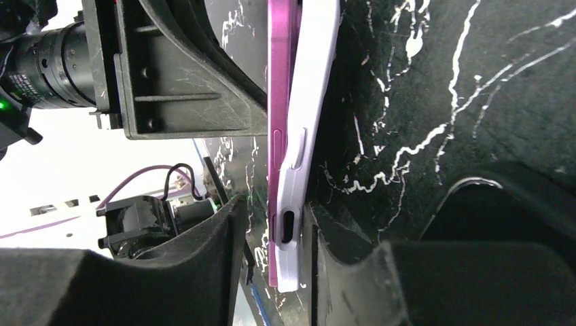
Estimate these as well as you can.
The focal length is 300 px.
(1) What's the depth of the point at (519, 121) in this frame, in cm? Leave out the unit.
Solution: 7.4
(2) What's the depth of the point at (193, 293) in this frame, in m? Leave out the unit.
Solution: 0.065
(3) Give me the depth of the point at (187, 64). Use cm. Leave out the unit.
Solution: 16.0
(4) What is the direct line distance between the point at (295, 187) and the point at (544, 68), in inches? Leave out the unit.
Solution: 3.3
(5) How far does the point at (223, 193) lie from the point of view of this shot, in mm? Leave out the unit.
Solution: 425
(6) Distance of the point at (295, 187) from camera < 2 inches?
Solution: no
